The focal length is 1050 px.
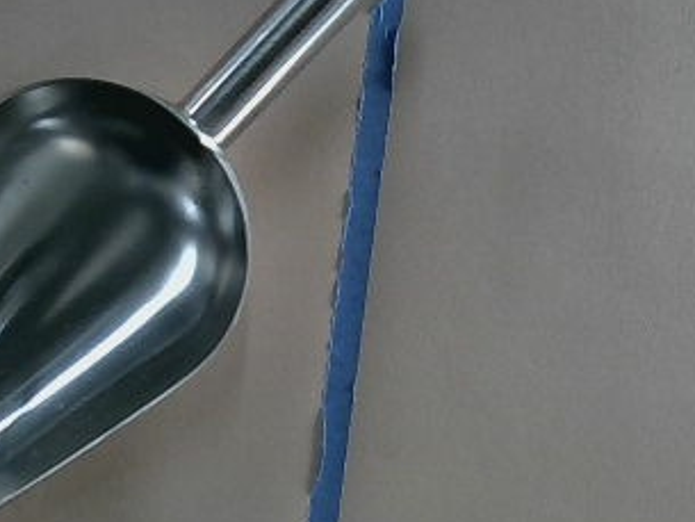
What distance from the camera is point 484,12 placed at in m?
0.349

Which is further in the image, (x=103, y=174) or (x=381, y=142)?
(x=381, y=142)

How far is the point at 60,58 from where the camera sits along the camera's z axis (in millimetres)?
343

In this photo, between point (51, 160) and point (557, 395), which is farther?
point (557, 395)

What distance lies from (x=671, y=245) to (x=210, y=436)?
6.46 inches

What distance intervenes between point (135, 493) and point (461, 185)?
0.149 metres

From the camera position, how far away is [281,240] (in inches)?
13.69

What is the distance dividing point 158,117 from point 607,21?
151 mm

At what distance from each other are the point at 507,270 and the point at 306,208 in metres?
0.069

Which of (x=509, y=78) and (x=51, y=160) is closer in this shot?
(x=51, y=160)

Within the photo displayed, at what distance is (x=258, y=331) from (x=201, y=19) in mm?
104

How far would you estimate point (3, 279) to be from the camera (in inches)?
12.39

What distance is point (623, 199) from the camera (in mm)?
353

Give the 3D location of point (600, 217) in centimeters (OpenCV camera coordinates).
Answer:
(8.2, -1.4, 35.2)

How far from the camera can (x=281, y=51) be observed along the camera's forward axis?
0.298 meters

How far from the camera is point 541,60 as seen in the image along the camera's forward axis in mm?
351

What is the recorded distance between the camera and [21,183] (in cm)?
31.0

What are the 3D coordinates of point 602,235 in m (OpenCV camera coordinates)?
(0.083, -0.008, 0.353)

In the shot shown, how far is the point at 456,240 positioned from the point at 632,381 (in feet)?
0.245

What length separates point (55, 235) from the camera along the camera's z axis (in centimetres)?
31.3

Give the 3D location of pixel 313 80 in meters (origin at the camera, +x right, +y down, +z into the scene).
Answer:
(-0.011, -0.059, 0.347)
